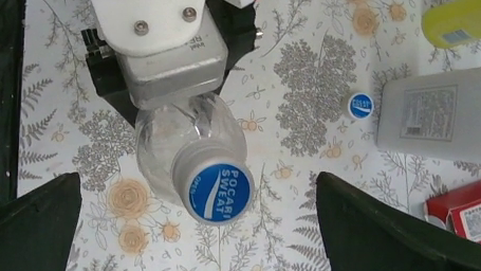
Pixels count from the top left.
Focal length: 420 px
<question>Toward the cap near 214,183: must the white bottle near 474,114 shift left or right in the frame?</question>
<answer>Left</answer>
<question>The white bottle is the goal; which way does the cap near 214,183 move relative to the camera: farther or closer?</question>
<answer>Farther</answer>
<question>To be placed on the cap near 214,183, does the white bottle have to go down or up in the frame?</question>
<answer>Down</answer>
<question>Does the cap near 214,183 measure under 7 cm across? True or false?</question>
<answer>True</answer>
